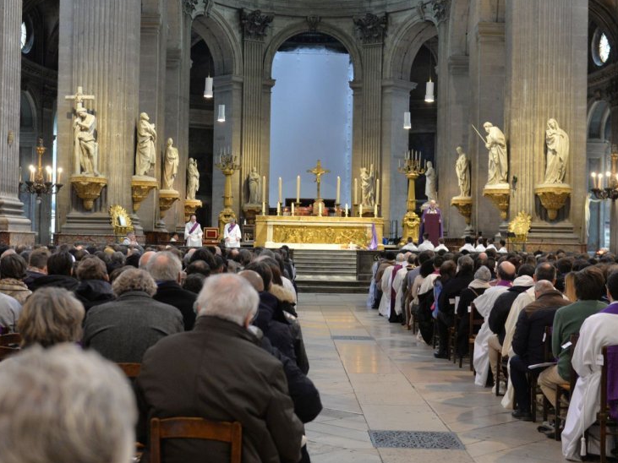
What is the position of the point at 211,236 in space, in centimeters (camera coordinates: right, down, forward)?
(-297, 14, 2928)

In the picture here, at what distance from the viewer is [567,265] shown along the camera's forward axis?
11.5 metres

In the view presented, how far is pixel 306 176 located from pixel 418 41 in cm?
815

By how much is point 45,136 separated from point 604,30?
2454cm

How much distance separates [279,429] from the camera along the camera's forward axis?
3806mm

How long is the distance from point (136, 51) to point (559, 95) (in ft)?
34.7

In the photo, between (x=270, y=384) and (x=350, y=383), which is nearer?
(x=270, y=384)

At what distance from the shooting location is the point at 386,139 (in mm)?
40349

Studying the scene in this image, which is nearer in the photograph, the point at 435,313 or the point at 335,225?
the point at 435,313

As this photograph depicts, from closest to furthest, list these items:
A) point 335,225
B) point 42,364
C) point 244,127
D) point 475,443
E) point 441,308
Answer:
point 42,364 < point 475,443 < point 441,308 < point 335,225 < point 244,127

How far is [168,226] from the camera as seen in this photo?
32.5m

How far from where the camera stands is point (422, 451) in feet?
24.9

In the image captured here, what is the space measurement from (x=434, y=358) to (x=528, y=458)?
6149 mm

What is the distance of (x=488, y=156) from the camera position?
28.0 meters

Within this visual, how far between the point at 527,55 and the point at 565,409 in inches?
631

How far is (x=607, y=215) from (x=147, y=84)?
24.0 metres

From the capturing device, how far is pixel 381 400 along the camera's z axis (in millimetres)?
10004

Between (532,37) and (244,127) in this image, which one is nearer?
(532,37)

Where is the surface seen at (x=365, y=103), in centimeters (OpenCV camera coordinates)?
(243, -549, 4099)

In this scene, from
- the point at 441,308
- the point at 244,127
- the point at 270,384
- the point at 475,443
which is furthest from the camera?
the point at 244,127

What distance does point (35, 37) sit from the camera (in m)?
41.8

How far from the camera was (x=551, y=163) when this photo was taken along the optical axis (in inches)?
899

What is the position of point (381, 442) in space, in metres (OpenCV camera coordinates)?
(0.60, 1.74, 7.90)
